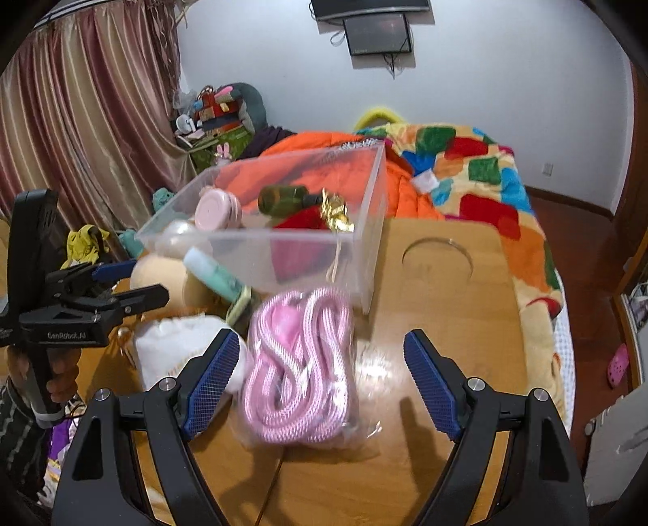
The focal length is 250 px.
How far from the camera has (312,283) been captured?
184mm

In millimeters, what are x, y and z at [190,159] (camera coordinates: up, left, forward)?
(866, 1015, 1662)

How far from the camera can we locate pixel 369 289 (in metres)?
0.19

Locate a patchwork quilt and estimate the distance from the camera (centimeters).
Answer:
(478, 178), 53.4 centimeters

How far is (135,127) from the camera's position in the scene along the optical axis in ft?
4.17

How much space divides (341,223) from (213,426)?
0.21 meters

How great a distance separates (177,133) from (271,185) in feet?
6.41

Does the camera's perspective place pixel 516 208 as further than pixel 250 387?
Yes

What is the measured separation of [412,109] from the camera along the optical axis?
133.9 centimetres

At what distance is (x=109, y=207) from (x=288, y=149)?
167.9cm

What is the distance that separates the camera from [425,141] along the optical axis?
0.76 m

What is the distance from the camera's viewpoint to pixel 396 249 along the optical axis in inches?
9.44

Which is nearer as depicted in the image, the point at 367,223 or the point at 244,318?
the point at 367,223

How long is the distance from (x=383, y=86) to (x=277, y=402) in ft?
5.84

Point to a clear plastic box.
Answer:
(369, 243)

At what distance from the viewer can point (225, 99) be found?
1435 mm

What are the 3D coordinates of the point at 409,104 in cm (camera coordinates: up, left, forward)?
(108.6, -59.9, 132.1)

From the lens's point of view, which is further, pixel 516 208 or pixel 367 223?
pixel 516 208

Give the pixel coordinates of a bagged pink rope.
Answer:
(302, 360)

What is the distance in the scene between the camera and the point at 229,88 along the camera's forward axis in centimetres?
144.8
